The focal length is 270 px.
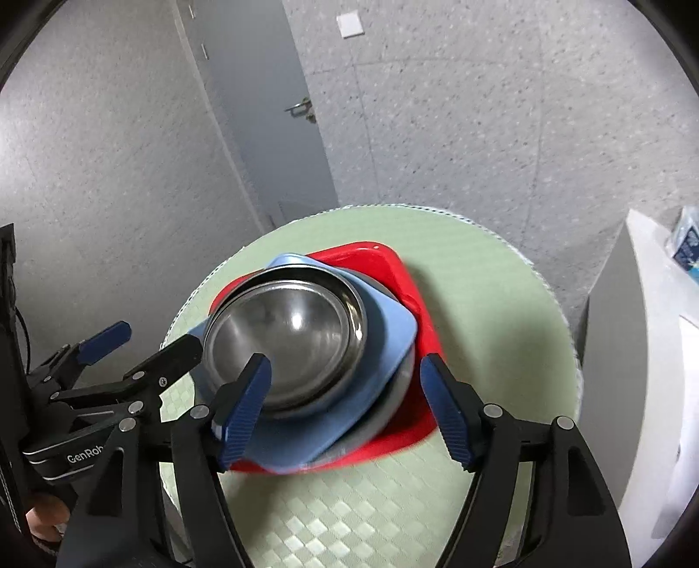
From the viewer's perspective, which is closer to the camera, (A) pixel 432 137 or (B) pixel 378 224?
(B) pixel 378 224

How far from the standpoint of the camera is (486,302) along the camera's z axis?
0.308 meters

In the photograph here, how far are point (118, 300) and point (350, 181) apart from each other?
1.590 meters

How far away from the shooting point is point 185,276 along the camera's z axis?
1.641m

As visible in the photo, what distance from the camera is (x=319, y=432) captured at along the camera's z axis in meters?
0.159

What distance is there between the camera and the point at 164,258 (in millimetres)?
1471

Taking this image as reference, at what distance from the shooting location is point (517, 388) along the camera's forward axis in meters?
0.231

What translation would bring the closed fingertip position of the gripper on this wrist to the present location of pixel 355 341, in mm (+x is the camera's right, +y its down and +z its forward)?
(6, 2, 61)

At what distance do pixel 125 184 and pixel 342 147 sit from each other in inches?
49.55

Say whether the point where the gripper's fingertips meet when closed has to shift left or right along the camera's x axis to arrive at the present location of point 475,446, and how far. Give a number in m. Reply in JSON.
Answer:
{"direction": "right", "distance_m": 0.041}

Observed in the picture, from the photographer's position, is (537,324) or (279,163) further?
(279,163)

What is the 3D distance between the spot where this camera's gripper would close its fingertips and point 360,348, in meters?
0.056

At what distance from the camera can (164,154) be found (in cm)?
118.8

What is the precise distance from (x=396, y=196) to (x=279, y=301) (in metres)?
0.925

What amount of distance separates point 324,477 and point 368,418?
119 millimetres

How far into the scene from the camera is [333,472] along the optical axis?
22.0 cm

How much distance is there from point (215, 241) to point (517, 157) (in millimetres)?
1824

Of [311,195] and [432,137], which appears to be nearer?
[432,137]

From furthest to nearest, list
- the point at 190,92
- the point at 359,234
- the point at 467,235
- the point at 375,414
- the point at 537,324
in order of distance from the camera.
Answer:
the point at 190,92
the point at 359,234
the point at 467,235
the point at 537,324
the point at 375,414

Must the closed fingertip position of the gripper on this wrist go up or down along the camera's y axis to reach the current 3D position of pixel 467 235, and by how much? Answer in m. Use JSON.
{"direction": "up", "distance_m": 0.118}

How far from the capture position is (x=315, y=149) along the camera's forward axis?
3.625 ft

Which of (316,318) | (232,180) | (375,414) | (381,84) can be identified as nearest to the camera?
(375,414)

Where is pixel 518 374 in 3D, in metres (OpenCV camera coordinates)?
(0.191, 0.096, 0.241)

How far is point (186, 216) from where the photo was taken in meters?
1.485

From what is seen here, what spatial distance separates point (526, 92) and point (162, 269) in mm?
2016

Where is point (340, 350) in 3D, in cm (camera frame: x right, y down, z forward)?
(-0.4, 4.4, 18.5)

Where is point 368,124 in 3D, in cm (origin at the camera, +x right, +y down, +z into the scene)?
(8.4, -58.5, 84.0)
